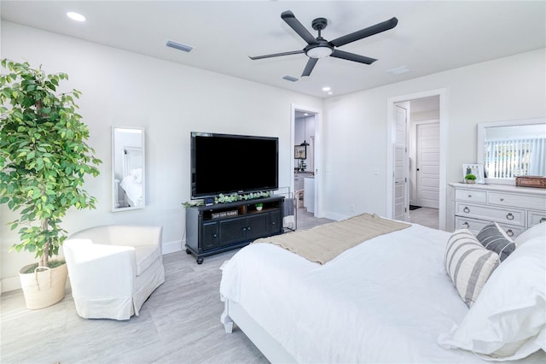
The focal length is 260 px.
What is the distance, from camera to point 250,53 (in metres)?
3.28

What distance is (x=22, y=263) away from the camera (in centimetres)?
269

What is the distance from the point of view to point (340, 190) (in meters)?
5.52

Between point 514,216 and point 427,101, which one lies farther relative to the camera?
point 427,101

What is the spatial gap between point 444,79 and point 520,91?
0.94 meters

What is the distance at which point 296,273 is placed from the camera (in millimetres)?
1456

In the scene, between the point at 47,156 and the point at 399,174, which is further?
the point at 399,174

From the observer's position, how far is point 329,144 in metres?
5.70

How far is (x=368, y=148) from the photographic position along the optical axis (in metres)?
5.01

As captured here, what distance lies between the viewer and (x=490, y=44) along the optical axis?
3037 millimetres

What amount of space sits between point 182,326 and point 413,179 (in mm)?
6957

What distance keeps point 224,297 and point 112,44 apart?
10.4ft

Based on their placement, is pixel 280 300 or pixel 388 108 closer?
pixel 280 300

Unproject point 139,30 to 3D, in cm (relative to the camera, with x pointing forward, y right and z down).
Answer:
(273, -142, -161)

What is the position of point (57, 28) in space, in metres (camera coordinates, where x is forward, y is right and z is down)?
(2.69, -2.26, -1.61)

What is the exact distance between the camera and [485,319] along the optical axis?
884 millimetres

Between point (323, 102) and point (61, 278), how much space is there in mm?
5273

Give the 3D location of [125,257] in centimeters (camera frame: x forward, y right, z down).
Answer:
(210, -121, 62)

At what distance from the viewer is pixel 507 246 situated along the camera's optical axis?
1314 millimetres

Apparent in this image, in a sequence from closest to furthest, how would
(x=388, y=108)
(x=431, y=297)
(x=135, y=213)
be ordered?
1. (x=431, y=297)
2. (x=135, y=213)
3. (x=388, y=108)

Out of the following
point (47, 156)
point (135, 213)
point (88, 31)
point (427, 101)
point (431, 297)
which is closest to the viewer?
point (431, 297)

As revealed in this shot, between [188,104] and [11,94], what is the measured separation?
194 cm

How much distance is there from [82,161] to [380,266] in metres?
2.86
